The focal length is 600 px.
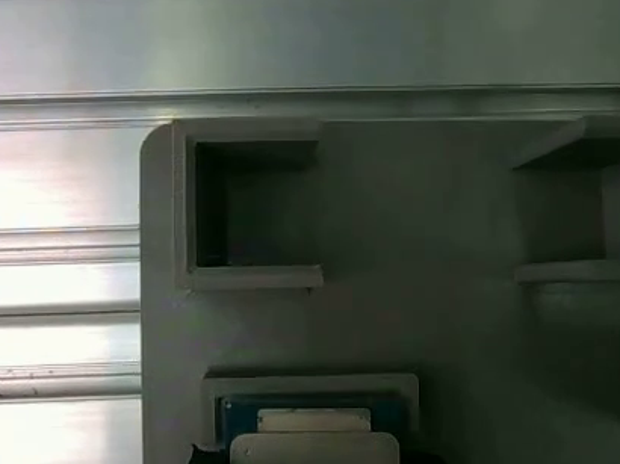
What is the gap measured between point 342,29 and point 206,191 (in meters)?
0.073

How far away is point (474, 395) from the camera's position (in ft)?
0.567

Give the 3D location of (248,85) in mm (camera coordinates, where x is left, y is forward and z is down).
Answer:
(18, 180, -44)

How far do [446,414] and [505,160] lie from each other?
0.075 m

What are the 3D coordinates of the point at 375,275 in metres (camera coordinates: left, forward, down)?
(-0.019, 0.172, 0.013)

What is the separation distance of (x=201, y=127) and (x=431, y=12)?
9.1 centimetres

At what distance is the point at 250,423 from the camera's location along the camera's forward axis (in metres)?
0.149

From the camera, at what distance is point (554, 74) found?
0.188 m

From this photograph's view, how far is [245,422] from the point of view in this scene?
0.488 feet

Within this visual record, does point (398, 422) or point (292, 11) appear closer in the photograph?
point (398, 422)

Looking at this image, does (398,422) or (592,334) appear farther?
(592,334)

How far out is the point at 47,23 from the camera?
0.176m

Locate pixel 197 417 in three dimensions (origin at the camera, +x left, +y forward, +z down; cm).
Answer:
(3.1, 16.4, 5.2)

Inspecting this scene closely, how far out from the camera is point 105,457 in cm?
16.8

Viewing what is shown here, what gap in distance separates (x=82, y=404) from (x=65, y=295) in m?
0.032

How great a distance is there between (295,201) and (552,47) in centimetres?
9.4

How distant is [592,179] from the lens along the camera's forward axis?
0.179 meters

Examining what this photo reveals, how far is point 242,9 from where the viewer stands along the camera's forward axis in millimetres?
181

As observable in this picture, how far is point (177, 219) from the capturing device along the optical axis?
13.1 centimetres
